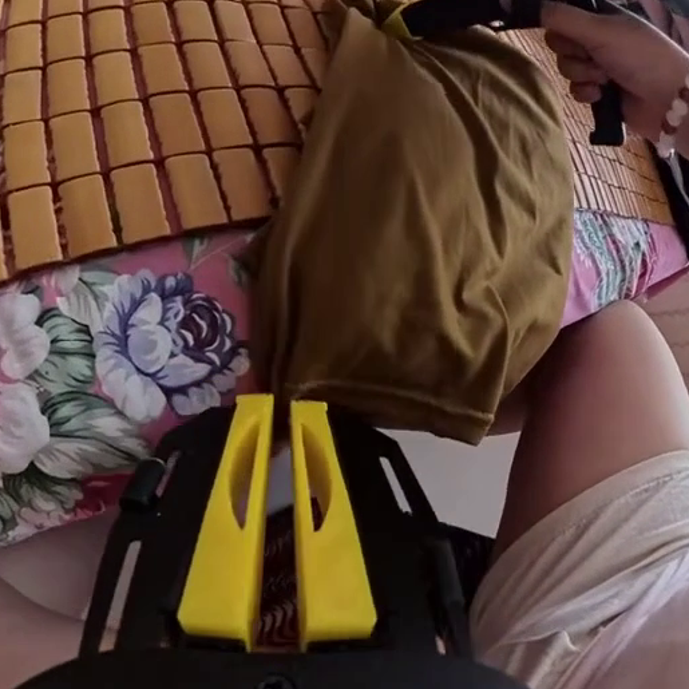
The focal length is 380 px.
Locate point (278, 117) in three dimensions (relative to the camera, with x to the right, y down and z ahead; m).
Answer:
(-0.032, -0.127, 0.189)

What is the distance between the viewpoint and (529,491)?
0.321 metres

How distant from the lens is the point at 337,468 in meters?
0.090

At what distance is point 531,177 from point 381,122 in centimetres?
12.8

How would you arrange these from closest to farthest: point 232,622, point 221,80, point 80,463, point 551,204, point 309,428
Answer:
point 232,622 < point 309,428 < point 80,463 < point 221,80 < point 551,204

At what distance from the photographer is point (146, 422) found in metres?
0.145

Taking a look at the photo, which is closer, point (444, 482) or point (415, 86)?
point (415, 86)

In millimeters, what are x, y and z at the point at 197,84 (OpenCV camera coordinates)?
(-72, -143, 169)

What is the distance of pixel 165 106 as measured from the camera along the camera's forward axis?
0.522ft

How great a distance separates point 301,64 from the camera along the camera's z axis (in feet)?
0.669

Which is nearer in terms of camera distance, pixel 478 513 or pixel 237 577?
pixel 237 577

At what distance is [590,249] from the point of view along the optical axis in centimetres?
35.4

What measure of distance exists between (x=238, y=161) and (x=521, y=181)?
0.187m

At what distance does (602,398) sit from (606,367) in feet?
0.137

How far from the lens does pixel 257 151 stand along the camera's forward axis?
0.181 metres

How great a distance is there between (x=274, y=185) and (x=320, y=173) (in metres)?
0.024

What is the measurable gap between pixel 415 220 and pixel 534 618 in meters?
0.271

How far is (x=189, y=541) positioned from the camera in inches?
2.60

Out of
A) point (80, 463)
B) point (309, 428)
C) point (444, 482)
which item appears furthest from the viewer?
point (444, 482)

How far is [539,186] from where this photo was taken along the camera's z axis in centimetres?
25.6

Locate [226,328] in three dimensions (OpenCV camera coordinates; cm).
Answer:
(-5.2, -0.8, 16.5)

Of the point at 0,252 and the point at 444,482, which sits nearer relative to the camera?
the point at 0,252

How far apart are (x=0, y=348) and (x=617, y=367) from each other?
19.11 inches
